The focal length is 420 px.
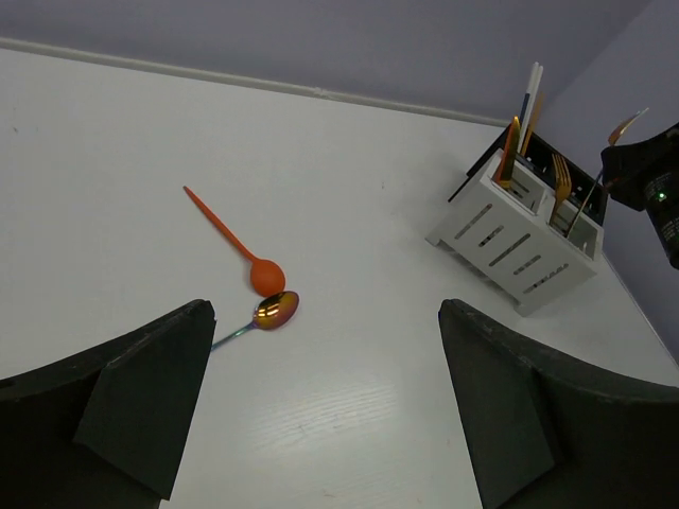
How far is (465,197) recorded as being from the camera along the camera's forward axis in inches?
21.30

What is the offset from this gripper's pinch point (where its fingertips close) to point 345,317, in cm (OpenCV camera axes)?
(0.9, 5.1, 33.9)

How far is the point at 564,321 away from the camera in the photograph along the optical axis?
639mm

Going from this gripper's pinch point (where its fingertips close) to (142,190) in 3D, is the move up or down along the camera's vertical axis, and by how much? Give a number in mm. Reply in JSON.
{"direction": "up", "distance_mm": 97}

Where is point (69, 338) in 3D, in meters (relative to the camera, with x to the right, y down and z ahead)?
(-0.242, 0.069, 0.364)

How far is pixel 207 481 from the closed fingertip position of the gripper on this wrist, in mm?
282

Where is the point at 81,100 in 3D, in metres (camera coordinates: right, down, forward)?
(-0.325, -0.199, 0.510)

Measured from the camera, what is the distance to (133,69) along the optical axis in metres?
0.584

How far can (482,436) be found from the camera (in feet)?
0.366

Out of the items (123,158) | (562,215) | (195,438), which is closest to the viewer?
(195,438)

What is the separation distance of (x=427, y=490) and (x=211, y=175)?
1.434 ft

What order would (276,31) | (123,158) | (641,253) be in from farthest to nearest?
1. (641,253)
2. (276,31)
3. (123,158)

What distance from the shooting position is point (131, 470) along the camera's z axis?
91 millimetres

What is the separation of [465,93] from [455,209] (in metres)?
0.404

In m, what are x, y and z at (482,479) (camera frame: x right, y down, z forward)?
(0.038, 0.059, 0.111)

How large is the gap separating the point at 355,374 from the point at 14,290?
1.101 feet

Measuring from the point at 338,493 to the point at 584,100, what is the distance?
0.908m

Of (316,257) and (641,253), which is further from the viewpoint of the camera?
(641,253)

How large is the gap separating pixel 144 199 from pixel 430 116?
585mm

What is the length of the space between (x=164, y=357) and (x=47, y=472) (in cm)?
4.3

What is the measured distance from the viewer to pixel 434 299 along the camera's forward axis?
1.834 feet

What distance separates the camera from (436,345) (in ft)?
1.703

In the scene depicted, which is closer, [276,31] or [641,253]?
[276,31]

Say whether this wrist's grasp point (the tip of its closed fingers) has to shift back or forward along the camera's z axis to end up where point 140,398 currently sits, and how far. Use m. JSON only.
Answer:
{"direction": "back", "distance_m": 0.054}

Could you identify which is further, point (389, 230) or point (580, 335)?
point (580, 335)

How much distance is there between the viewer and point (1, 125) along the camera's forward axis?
0.450 m

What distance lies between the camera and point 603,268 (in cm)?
76.3
